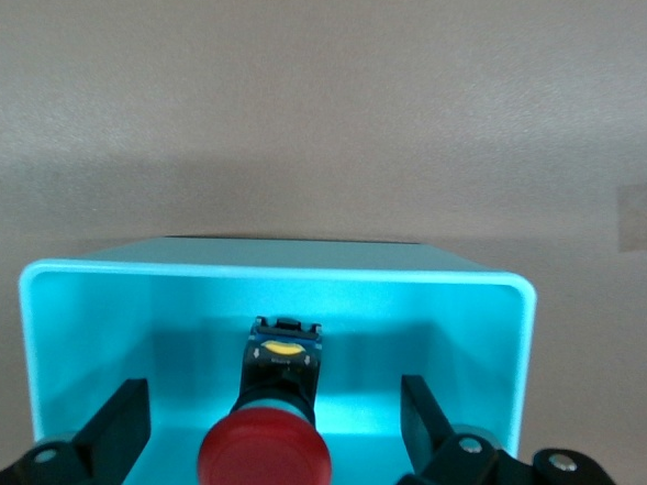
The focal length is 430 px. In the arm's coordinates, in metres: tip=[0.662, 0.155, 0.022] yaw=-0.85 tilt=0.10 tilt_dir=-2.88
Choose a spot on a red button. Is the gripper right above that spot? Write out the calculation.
Red button: at (266, 458)
Where the gripper would land: (284, 351)
Error right in the image ~ 0.003 m
Error up in the image ~ 0.009 m, after correcting for the viewing angle (in raw pixels, the point is below the landing spot)
Image right, in the arm's axes = (cos(yaw), sin(yaw)) = (cos(-0.85), sin(-0.85)) = (0.660, -0.751)
Image up, in the arm's axes = (-sin(yaw), cos(yaw)) = (0.751, 0.660)
Move = error right * image right + error up * image up = 0.003 * (0.660, -0.751) + 0.009 * (0.751, 0.660) = (0.009, 0.004) m
Goal = tip + move = (0.662, 0.155) + (0.009, 0.004) = (0.671, 0.159) m
Length of the move = sqrt(0.009**2 + 0.004**2) = 0.010 m
Lined up (within 0.02 m)? 0.010 < 0.02, so yes
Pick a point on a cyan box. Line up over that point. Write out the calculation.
Cyan box: at (279, 274)
Where the gripper would land: (284, 351)
Error right in the image ~ 0.006 m
Error up in the image ~ 0.057 m
Image right, in the arm's axes = (cos(yaw), sin(yaw)) = (cos(-0.85), sin(-0.85)) = (0.660, -0.751)
Image up, in the arm's axes = (-sin(yaw), cos(yaw)) = (0.751, 0.660)
Move = error right * image right + error up * image up = 0.006 * (0.660, -0.751) + 0.057 * (0.751, 0.660) = (0.047, 0.033) m
Goal = tip + move = (0.662, 0.155) + (0.047, 0.033) = (0.709, 0.188) m
Length of the move = sqrt(0.047**2 + 0.033**2) = 0.057 m
Already lined up (within 0.02 m)? 0.057 >= 0.02, so no
